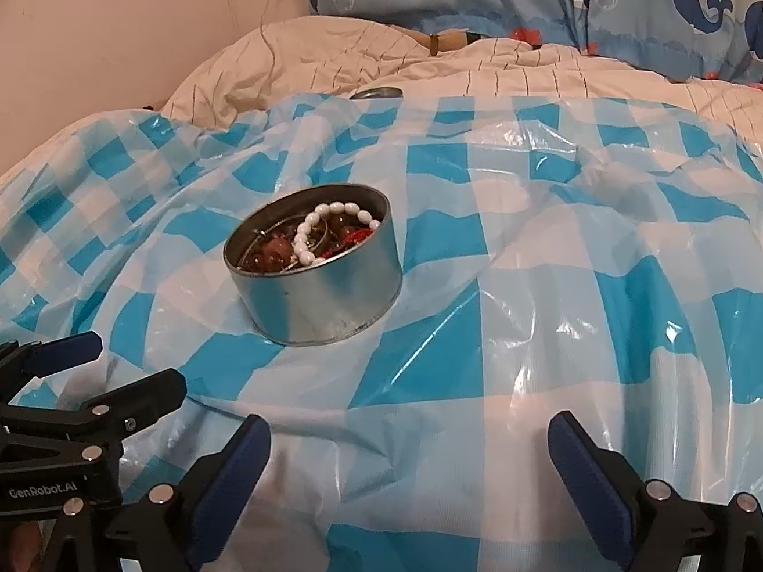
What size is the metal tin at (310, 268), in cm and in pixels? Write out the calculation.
True size ≈ 8.6 cm
Opposite edges: (242, 299), (394, 232)
Apparent size = √((394 − 242)² + (299 − 232)²) = 166 px
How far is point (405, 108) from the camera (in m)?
0.464
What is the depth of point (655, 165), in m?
0.271
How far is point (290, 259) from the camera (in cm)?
18.6
